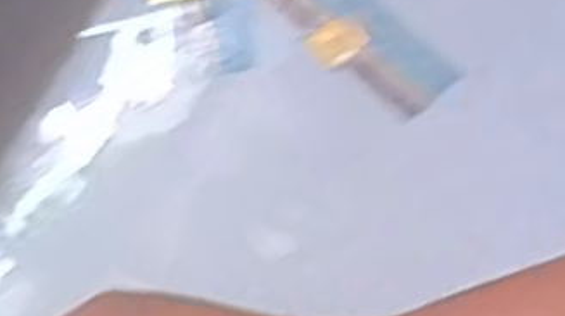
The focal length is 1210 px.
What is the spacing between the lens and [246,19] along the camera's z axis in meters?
0.501

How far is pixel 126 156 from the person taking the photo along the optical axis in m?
0.483

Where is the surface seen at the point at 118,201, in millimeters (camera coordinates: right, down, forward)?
(-64, 17, 477)

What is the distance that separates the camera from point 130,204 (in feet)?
1.562

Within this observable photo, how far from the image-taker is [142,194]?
0.477m

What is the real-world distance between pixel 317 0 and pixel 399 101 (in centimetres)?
5.8

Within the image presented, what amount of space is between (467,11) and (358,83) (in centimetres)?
5.6

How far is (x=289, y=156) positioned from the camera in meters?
0.475

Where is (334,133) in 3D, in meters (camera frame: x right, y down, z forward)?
(0.020, -0.010, 0.477)

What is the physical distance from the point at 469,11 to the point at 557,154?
0.236 feet

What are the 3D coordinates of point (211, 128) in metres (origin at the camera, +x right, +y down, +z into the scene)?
(-0.028, -0.012, 0.486)

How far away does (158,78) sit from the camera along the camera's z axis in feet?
1.623

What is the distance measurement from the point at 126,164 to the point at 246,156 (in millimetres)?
47

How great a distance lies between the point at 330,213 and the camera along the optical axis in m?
0.461

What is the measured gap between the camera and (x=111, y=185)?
0.480 metres

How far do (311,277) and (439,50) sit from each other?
0.364 feet

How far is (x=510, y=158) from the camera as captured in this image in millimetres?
468

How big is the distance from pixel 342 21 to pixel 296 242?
0.326 feet
